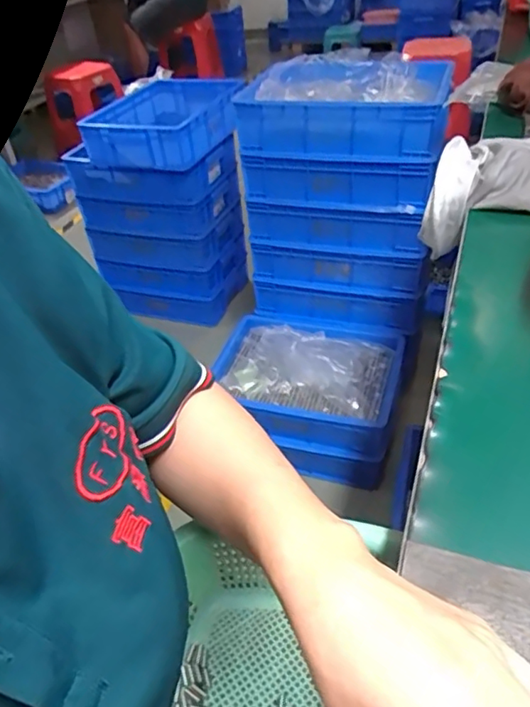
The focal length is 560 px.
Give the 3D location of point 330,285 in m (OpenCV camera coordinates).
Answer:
(0.147, -0.152, 1.249)

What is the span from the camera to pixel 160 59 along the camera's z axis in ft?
8.401

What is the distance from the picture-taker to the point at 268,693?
0.386m

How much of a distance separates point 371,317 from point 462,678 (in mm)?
1081

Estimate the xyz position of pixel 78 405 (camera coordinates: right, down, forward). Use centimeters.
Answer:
(-8.2, 2.3, 24.4)

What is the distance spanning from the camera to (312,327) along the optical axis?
1285 millimetres

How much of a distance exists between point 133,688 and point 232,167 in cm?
141.9

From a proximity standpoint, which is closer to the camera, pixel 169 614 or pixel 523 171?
pixel 169 614

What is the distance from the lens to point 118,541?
24.5 centimetres

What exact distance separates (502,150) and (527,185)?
63 mm

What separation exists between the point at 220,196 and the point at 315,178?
0.450m

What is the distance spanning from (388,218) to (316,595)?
3.130 ft

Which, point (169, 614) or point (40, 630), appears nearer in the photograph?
point (40, 630)

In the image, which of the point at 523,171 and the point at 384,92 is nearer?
the point at 523,171

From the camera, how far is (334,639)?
0.218 metres

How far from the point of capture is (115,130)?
4.078ft

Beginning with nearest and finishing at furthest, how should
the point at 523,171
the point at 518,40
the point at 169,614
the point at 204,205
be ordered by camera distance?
the point at 169,614, the point at 523,171, the point at 518,40, the point at 204,205

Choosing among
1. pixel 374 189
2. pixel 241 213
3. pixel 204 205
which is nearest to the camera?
pixel 374 189

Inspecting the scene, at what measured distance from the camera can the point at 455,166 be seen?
23.51 inches

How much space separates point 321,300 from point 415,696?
1105 mm

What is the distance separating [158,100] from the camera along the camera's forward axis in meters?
1.472

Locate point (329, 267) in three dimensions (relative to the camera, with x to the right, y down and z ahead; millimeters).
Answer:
(141, -188, 1223)

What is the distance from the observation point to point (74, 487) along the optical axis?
236mm
